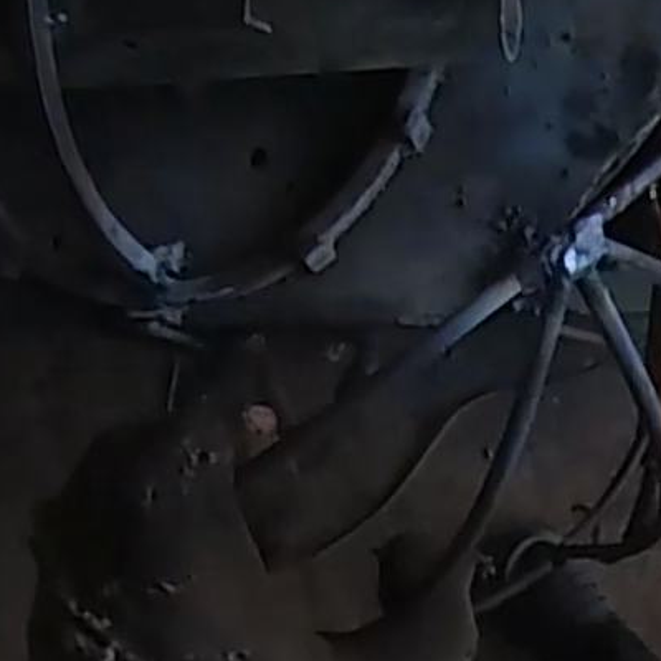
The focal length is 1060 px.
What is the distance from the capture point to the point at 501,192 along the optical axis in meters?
0.403

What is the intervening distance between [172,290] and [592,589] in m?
0.867

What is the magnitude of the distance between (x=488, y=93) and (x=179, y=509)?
23.2 cm

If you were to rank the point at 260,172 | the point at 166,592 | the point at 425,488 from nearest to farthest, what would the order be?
the point at 166,592 < the point at 260,172 < the point at 425,488

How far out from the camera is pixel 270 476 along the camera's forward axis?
104.4cm

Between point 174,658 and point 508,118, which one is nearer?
point 174,658

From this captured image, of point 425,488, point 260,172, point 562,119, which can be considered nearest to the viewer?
point 562,119

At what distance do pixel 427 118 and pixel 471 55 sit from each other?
3.9 cm

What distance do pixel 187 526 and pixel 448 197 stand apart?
210 millimetres

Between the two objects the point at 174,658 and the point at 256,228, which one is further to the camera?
the point at 256,228

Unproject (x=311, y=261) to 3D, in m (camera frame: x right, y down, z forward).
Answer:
(-0.007, -0.027, 0.412)

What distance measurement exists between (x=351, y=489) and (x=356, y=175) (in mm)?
867

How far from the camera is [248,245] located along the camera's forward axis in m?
0.431

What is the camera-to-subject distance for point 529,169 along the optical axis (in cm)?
39.9

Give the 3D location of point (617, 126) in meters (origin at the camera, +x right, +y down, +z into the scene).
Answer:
(0.107, -0.076, 0.391)

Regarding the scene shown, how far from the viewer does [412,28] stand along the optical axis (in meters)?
0.384

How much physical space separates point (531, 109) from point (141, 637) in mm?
249

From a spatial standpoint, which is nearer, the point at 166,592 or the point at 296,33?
the point at 166,592

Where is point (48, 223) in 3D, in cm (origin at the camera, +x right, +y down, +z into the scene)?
(-12.3, -4.7, 47.1)

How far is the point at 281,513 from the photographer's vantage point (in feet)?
3.463

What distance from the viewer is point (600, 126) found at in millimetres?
393

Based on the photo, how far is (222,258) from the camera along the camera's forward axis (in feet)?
1.426

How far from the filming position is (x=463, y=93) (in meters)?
0.412
